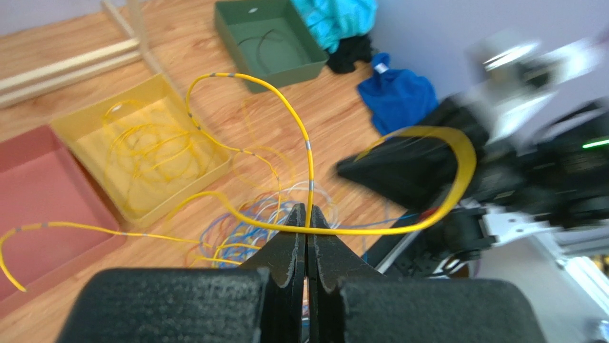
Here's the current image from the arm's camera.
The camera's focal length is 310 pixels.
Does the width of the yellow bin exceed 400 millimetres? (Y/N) N
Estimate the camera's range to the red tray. 463 millimetres
